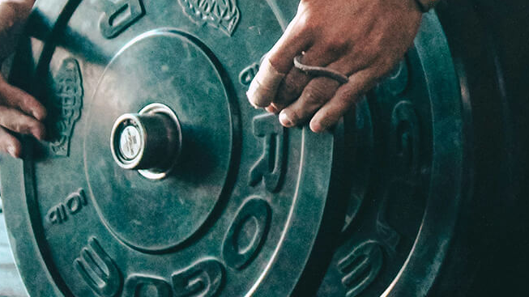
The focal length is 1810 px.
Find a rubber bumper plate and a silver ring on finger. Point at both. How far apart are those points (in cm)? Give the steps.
Rubber bumper plate: at (165, 152), depth ≈ 158.6 cm
Silver ring on finger: at (320, 72), depth ≈ 149.1 cm
Gap across the image ≈ 15.6 cm
Depth gap = 158.6 - 149.1 = 9.5 cm
Straight-line distance = sqrt(gap across the image^2 + depth gap^2) = sqrt(15.6^2 + 9.5^2) = 18.3 cm
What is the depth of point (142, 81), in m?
1.630
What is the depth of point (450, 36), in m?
1.645
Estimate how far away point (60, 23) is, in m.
1.703
